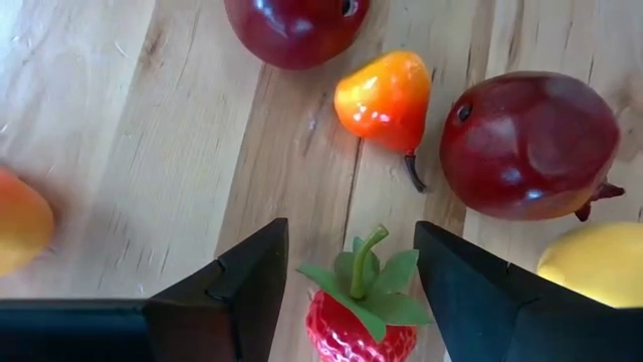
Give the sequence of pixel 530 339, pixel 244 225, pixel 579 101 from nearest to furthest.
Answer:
pixel 530 339 → pixel 579 101 → pixel 244 225

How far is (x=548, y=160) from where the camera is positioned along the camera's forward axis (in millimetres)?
85

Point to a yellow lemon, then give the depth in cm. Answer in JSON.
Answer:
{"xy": [596, 263], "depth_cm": 9.2}

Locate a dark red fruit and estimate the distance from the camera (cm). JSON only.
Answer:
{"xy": [527, 143], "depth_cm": 8.5}

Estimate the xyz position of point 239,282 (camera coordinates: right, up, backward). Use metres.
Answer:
(-0.017, -0.020, -0.066)

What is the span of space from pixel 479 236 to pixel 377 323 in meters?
0.060

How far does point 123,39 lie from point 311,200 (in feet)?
0.292

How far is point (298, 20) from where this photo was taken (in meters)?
0.089

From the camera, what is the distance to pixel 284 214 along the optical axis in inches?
4.52

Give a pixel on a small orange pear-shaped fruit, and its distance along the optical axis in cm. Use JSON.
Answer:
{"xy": [387, 99], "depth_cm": 9.8}

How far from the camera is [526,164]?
8.6 centimetres

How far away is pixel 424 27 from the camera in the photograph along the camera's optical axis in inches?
5.07

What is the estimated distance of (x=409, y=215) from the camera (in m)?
0.120

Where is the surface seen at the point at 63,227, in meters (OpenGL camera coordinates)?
(-0.086, -0.015, -0.106)

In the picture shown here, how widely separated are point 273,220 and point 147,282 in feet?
0.154

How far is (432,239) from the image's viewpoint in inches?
3.53

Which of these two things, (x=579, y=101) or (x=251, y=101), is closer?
(x=579, y=101)

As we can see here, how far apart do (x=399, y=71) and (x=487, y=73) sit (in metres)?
0.055

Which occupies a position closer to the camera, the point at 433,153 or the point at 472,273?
the point at 472,273

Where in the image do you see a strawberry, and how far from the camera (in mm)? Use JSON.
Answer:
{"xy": [360, 308], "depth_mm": 88}

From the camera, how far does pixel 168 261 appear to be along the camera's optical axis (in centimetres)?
10.9
